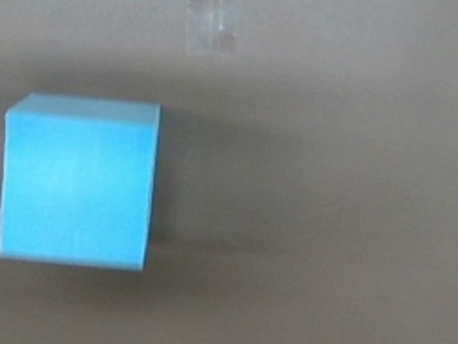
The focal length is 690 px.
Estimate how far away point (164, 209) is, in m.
0.353
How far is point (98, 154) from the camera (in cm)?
28.8
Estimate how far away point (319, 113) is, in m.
0.339
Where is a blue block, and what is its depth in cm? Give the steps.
Pixel: (81, 155)
Endpoints: (4, 175), (152, 187)
Size in the image = √((152 − 4)² + (187 − 175)²) = 148 px
True size ≈ 6.2 cm
Distance from the camera = focal length × true size / size in the image = 690 × 6.2 / 148 = 28.9 cm
